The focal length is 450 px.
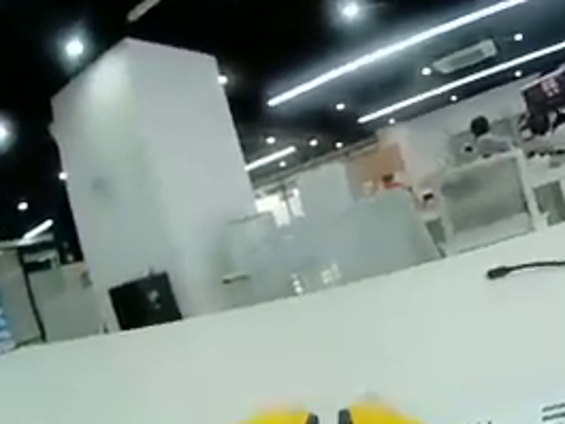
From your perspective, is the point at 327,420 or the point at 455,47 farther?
the point at 455,47

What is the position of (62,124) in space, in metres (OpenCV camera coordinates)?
(-1.750, -0.665, 3.230)

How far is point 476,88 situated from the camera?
4.967 metres

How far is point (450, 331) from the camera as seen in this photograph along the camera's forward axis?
403mm

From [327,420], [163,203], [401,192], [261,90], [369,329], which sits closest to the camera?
[327,420]

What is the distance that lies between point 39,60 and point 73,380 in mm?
3509

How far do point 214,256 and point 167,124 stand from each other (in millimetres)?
964

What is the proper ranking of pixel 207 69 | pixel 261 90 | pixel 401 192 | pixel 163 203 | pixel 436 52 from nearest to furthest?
pixel 401 192 < pixel 163 203 < pixel 207 69 < pixel 436 52 < pixel 261 90

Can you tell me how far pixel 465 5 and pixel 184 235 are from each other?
3.993m

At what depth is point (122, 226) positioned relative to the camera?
299.4 cm

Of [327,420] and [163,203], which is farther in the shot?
[163,203]

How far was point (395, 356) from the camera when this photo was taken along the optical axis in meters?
0.391

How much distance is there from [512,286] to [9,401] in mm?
796

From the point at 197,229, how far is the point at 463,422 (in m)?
2.838

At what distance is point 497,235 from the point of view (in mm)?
1873

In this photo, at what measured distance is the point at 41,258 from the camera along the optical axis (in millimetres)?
6022

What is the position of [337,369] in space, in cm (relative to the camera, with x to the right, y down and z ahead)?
(5.1, 15.2, 41.2)

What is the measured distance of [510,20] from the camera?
4.471 meters

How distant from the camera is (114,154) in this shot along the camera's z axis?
9.765 feet

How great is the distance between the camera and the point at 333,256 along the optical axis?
1.063m

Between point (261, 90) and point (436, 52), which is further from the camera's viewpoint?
point (261, 90)

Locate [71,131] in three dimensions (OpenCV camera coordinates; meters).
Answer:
(-1.640, -0.601, 3.180)

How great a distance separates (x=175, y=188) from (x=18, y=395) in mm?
2331
